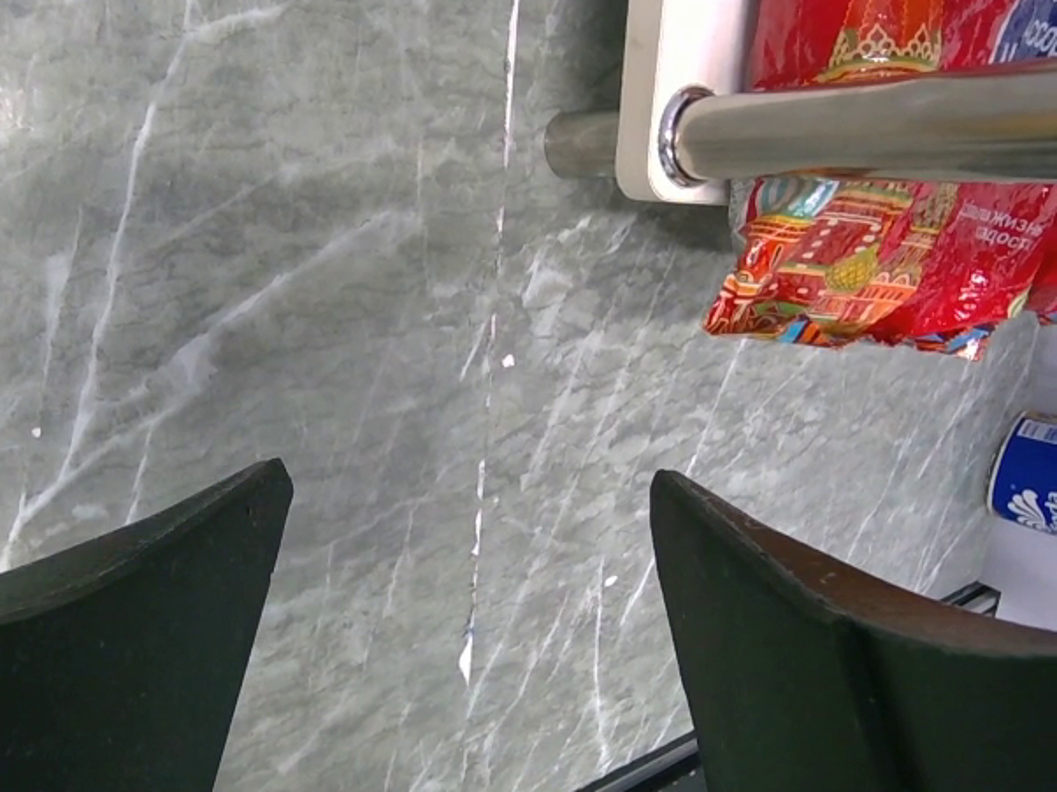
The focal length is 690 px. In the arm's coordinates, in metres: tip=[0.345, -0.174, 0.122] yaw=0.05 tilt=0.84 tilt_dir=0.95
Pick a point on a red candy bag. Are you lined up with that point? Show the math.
Red candy bag: pixel (922, 264)
Spot straight below the gripper: (296, 383)
Offset right in the image ≈ 0.193 m
Offset up in the image ≈ 0.041 m
Image right, in the arm's axes = (cos(yaw), sin(yaw)) = (cos(0.05), sin(0.05)) = (0.999, 0.050)
Image up, in the arm's axes = (-sin(yaw), cos(yaw)) = (-0.050, 0.999)
Move = offset right × image right + offset up × image up = 0.193 × (0.999, 0.050) + 0.041 × (-0.050, 0.999) = (0.191, 0.051) m
New position = tip + move = (0.345, -0.174) + (0.191, 0.051) = (0.536, -0.123) m
Length of the move = √(0.191² + 0.051²) = 0.198 m
Lined up (within 0.02 m)? 0.198 ≥ 0.02, so no
